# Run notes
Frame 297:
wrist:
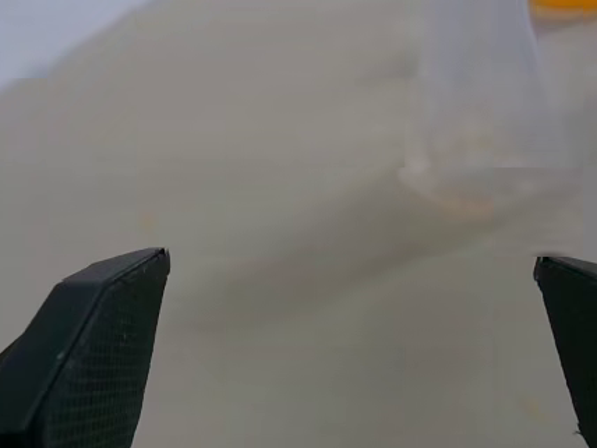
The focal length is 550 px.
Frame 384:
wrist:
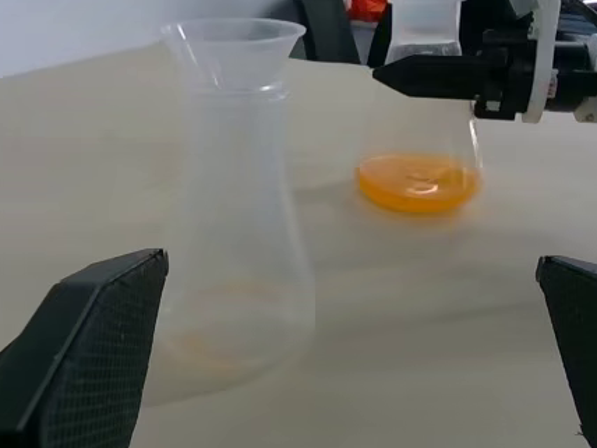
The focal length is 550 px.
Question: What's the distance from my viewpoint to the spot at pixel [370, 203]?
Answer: 40.3 cm

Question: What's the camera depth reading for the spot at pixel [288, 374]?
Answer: 24.5 cm

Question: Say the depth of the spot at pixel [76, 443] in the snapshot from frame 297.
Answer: 6.4 cm

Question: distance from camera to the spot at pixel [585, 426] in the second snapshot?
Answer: 8.0 cm

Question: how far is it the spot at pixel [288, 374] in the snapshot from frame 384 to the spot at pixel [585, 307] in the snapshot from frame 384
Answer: 17.7 cm

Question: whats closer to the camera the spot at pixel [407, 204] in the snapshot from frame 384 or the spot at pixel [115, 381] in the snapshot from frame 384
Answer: the spot at pixel [115, 381] in the snapshot from frame 384

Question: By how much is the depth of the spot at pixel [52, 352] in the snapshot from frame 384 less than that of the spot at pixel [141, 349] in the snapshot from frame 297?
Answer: 2.5 cm

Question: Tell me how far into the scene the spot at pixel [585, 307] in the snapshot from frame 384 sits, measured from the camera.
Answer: 8.5 cm

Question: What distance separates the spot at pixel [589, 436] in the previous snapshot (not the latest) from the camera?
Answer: 8.0 cm

